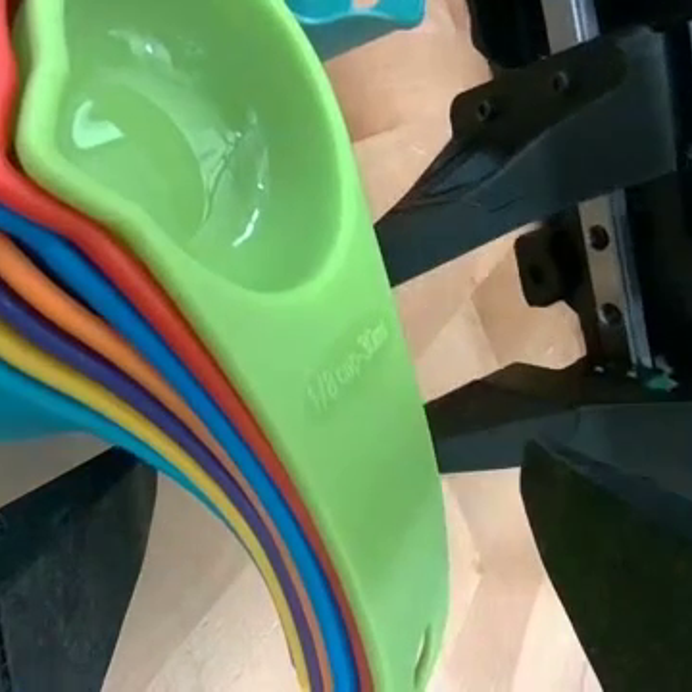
the stacked handles near (368,481) sideways correction (mm; count left as positive) = -4
